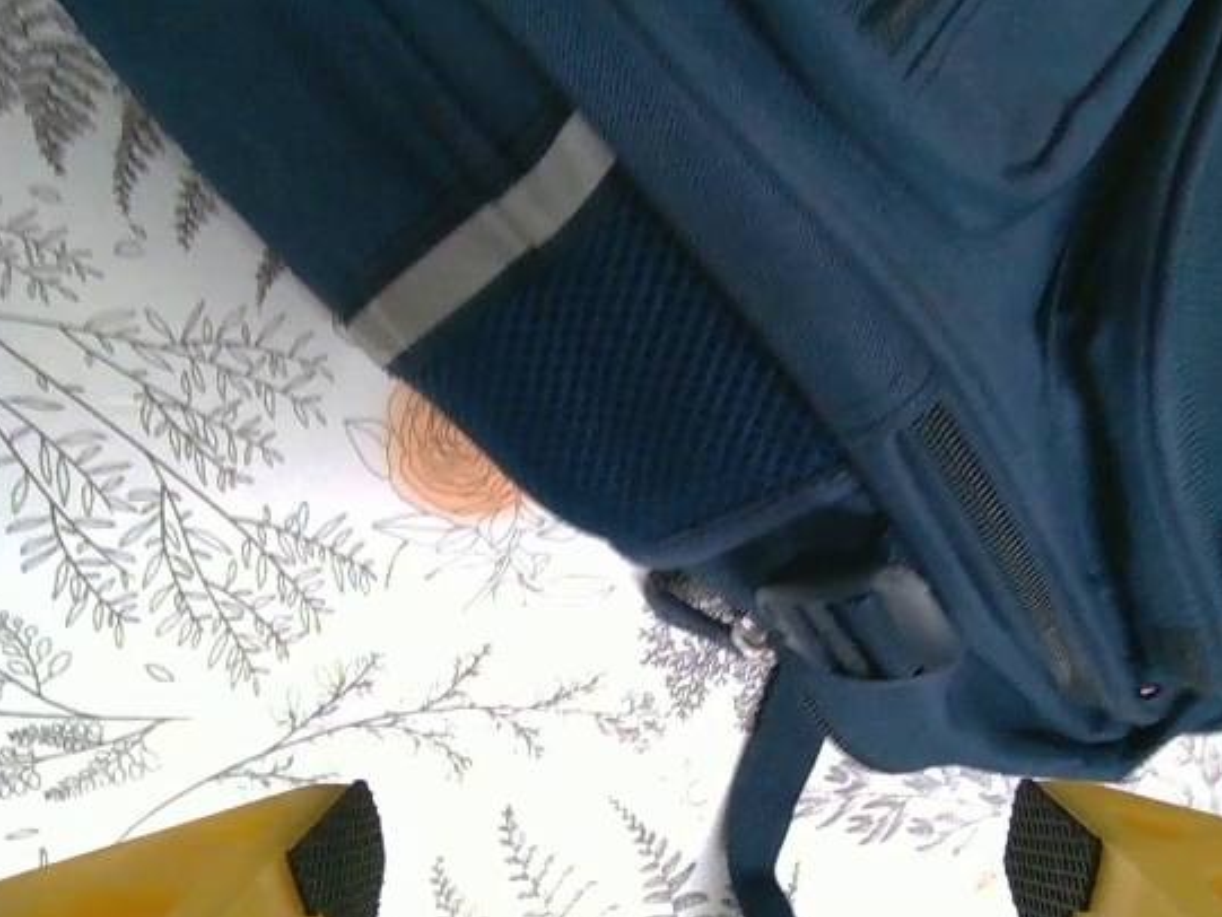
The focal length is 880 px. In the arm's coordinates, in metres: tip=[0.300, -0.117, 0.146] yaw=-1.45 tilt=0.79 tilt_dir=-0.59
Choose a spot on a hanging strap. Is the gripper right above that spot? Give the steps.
Hanging strap: at (773, 909)
Spot straight below the gripper: (383, 710)
Error right in the picture ≈ 0.108 m
Error up in the picture ≈ -0.063 m
Picture right, in the arm's axes = (cos(yaw), sin(yaw)) = (cos(-1.45), sin(-1.45)) = (0.121, -0.993)
Picture up, in the arm's axes = (-sin(yaw), cos(yaw)) = (0.993, 0.121)
Move = error right × picture right + error up × picture up = 0.108 × (0.121, -0.993) + (-0.063) × (0.993, 0.121) = (-0.049, -0.115) m
New position = tip + move = (0.300, -0.117) + (-0.049, -0.115) = (0.251, -0.232) m
Length of the move = √((-0.049)² + (-0.115)²) = 0.125 m
Lined up (within 0.02 m)? 0.125 ≥ 0.02, so no
